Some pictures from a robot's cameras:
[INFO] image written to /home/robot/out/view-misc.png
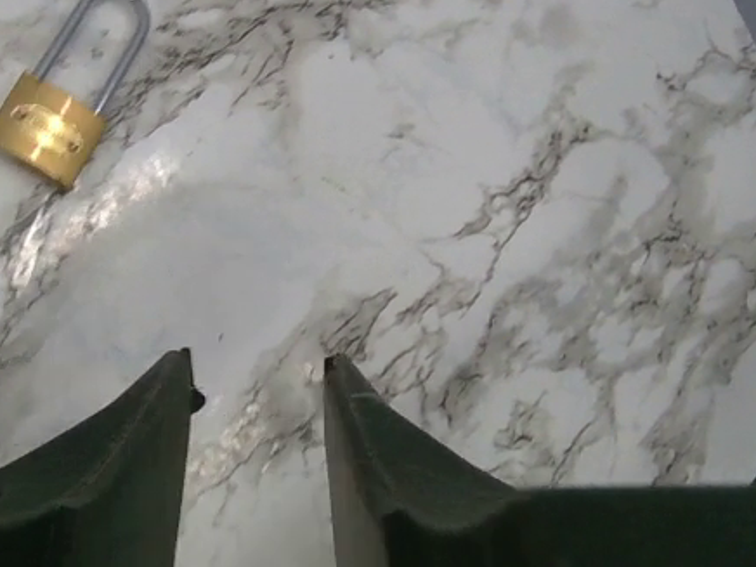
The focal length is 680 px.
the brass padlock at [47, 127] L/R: left
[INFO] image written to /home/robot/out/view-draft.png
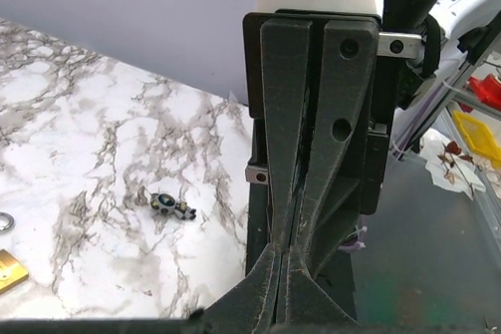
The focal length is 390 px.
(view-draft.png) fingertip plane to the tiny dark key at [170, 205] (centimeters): 23.2
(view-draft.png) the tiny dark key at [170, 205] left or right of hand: left
